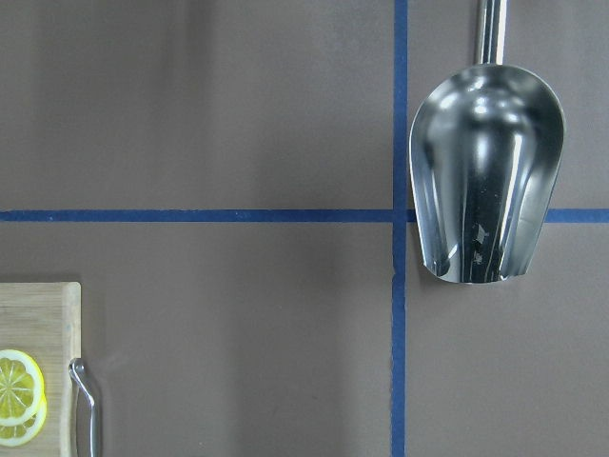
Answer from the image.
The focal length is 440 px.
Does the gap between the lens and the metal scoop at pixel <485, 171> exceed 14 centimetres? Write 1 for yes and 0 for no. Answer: 1
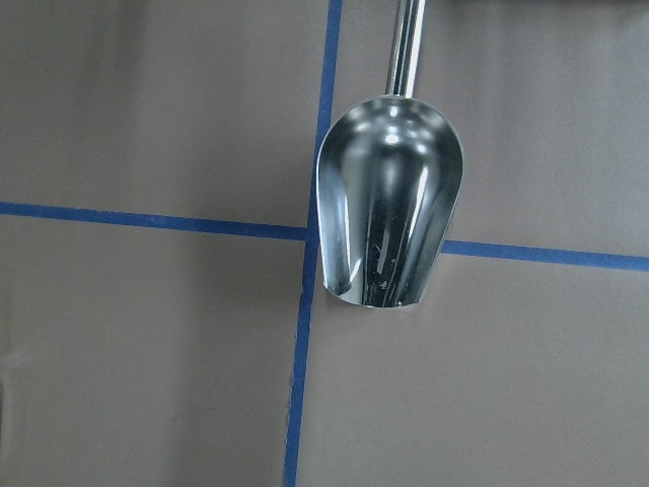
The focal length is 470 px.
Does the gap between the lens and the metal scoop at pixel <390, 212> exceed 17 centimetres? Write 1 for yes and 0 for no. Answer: 1
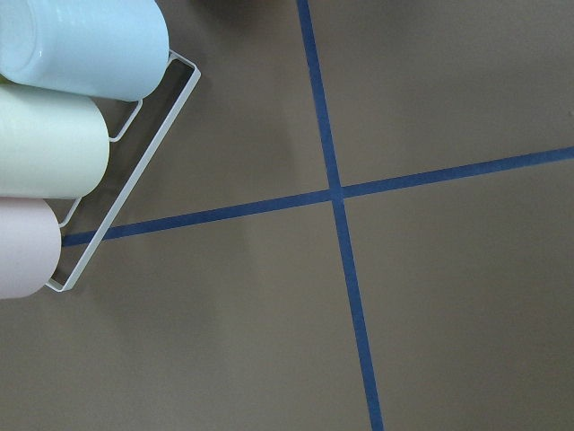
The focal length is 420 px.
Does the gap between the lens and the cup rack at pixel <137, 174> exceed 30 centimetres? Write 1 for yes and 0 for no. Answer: 1
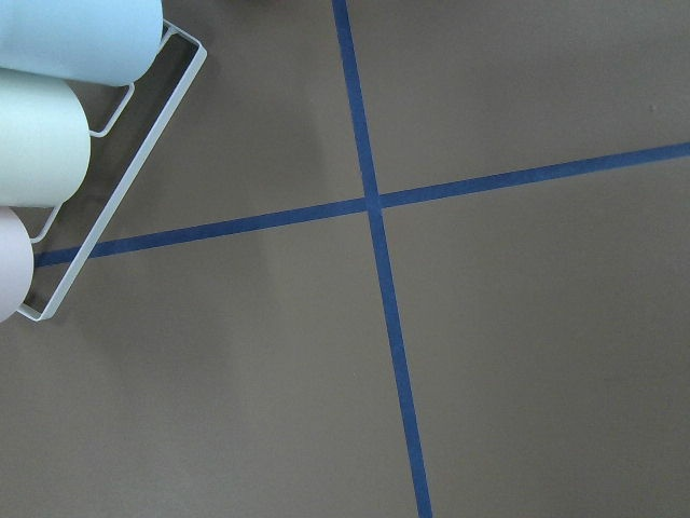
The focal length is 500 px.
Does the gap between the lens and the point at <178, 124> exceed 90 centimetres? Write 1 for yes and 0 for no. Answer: 0
